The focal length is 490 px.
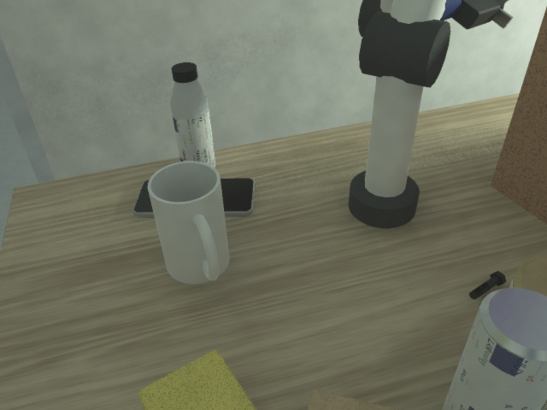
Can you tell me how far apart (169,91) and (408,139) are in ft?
1.782

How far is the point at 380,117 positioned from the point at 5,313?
42.0cm

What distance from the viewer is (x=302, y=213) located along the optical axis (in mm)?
580

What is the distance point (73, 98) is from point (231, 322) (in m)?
0.596

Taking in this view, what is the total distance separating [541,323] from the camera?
289 millimetres

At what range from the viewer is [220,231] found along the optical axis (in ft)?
1.569

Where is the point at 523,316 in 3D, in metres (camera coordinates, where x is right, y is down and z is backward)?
(0.146, 0.065, -0.293)

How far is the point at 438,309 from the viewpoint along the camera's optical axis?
46.6 cm

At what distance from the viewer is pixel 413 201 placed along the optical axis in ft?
1.775

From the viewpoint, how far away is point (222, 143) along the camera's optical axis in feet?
3.305

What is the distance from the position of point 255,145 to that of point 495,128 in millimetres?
344

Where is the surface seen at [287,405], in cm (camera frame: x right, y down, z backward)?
(1.1, 16.1, -39.3)

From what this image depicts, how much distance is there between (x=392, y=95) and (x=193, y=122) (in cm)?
24.7

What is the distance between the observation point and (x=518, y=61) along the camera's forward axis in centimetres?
110.6

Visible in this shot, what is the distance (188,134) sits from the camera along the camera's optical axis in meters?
0.606

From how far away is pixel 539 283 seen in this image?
344 millimetres

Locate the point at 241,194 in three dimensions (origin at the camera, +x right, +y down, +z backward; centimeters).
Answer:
(-4.0, -1.3, -59.8)

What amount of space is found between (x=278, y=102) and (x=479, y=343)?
0.756m
